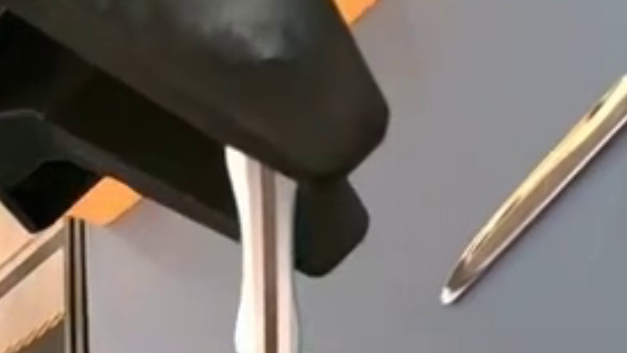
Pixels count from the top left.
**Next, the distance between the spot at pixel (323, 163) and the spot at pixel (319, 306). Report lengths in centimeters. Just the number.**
24.8

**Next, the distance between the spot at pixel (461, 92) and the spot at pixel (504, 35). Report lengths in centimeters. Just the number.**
2.8

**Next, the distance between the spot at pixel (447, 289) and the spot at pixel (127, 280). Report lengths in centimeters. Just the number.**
21.4

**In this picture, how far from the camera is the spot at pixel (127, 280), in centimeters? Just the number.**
42.8

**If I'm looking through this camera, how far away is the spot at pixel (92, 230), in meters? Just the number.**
0.477

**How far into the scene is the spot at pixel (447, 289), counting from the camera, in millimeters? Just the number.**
289

